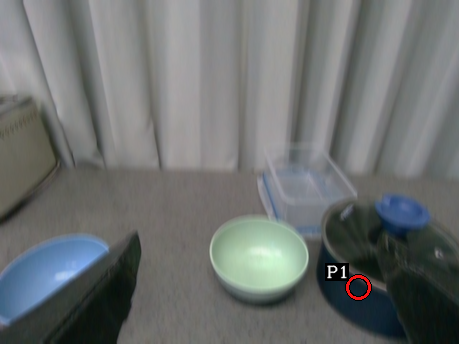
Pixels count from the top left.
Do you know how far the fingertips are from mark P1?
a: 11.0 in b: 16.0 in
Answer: a
